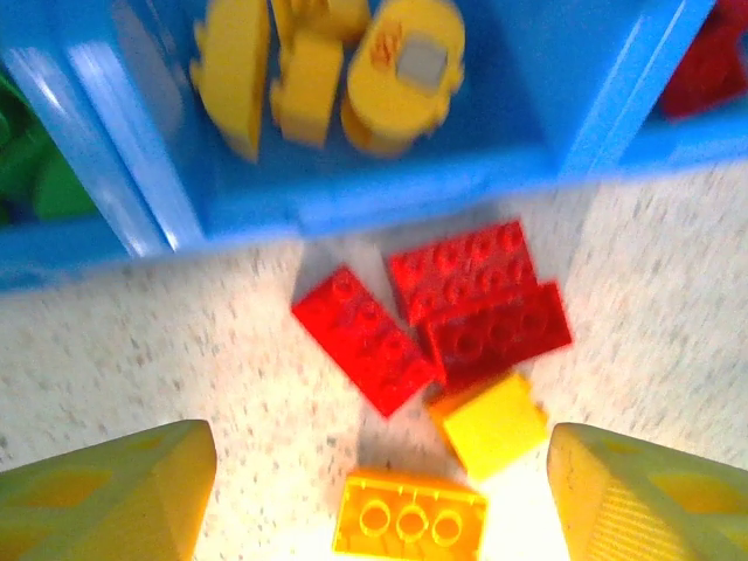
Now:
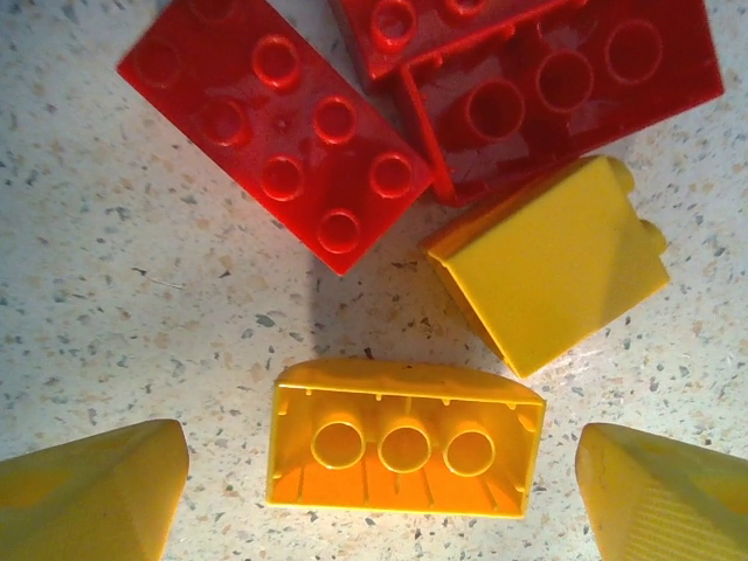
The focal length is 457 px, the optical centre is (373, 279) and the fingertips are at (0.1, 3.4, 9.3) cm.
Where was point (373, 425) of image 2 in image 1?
[394, 509]
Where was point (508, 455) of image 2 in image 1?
[468, 533]
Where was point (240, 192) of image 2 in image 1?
[328, 368]
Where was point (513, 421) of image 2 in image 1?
[471, 512]
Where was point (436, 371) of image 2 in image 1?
[428, 479]
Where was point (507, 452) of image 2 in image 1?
[467, 531]
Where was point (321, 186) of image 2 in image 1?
[382, 374]
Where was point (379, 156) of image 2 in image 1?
[412, 363]
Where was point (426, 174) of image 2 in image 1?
[433, 372]
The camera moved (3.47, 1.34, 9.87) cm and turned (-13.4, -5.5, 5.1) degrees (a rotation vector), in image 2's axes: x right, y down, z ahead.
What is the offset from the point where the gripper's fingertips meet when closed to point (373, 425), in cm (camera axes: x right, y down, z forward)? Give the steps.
Match in image 1: (394, 509)
Lens distortion: small
Corrected for the turn = (394, 509) rotated by (13.4, 5.5, -5.1) degrees = (449, 384)
Parallax in x = 449 - 373 = 76 px
Pixels from centre = 449 - 373 = 76 px
Depth = (focal length * move right - pixels from centre * move ahead) / parallax = (457 * 3.47 - 76 * 9.87) / 76 = (1585.79 - 750.12) / 76 = 835.67 / 76 = 11.0 cm
Right of the camera = (x - centre x) * depth / focal length = (373 - 373) * 11.0 / 457 = 0.0 cm
Down from the camera = (y - centre y) * depth / focal length = (425 - 279) * 11.0 / 457 = 3.5 cm
From the fingertips = (right, down, depth) - fingertips = (0.0, 3.5, 11.0) - (0.1, 3.4, 9.3) = (-0.1, 0.1, 1.7) cm
Between the fingers? no
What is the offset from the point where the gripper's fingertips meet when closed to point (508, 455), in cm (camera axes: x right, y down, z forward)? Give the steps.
Match in image 1: (468, 533)
Lens distortion: small
Corrected for the turn = (468, 533) rotated by (13.4, 5.5, -5.1) degrees = (520, 401)
Parallax in y = 401 - 455 = -54 px
Pixels from centre = 401 - 279 = 122 px
Depth = (focal length * move down - pixels from centre * move ahead) / parallax = (457 * 1.34 - 122 * 9.87) / (-54) = (612.38 - 1204.14) / (-54) = -591.76 / (-54) = 11.0 cm
Right of the camera = (x - centre x) * depth / focal length = (508 - 373) * 11.0 / 457 = 3.2 cm
Down from the camera = (y - centre y) * depth / focal length = (455 - 279) * 11.0 / 457 = 4.2 cm
From the fingertips = (right, down, depth) - fingertips = (3.2, 4.2, 11.0) - (0.1, 3.4, 9.3) = (3.1, 0.8, 1.7) cm
Between the fingers? maybe
